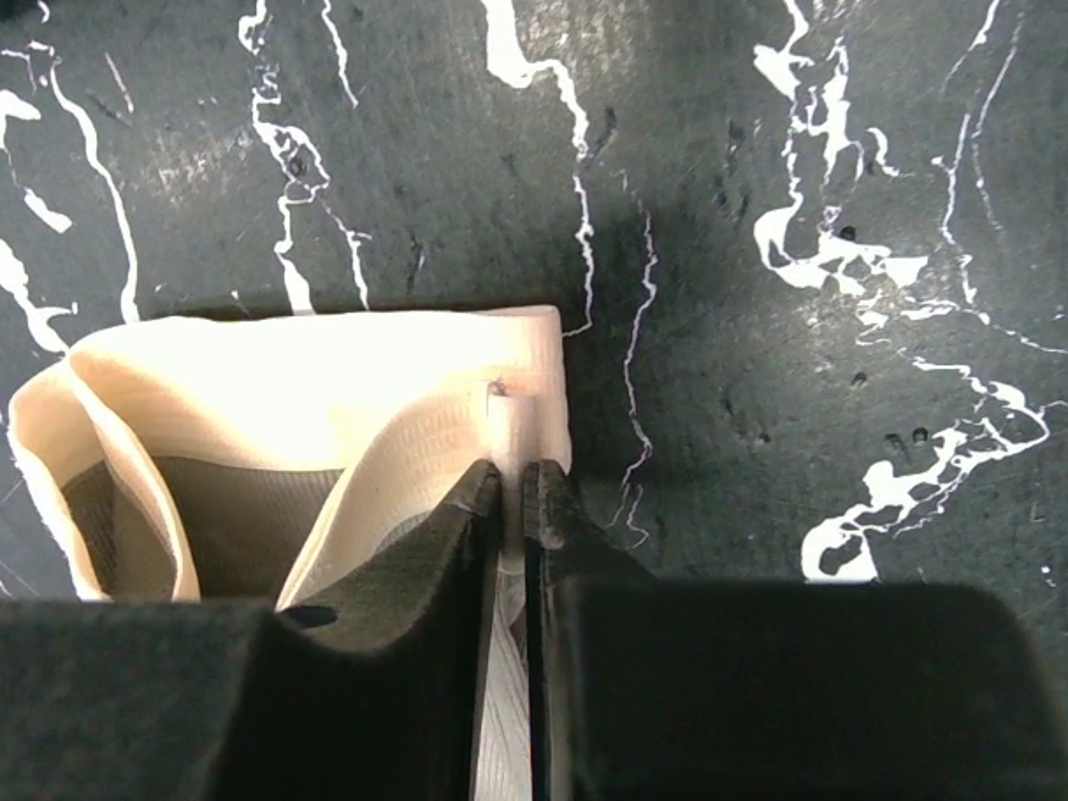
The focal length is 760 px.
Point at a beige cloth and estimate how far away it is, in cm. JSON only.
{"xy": [188, 406], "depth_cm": 17.4}
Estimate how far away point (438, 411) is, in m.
0.159
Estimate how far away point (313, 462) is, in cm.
17.7
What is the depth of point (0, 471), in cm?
20.0
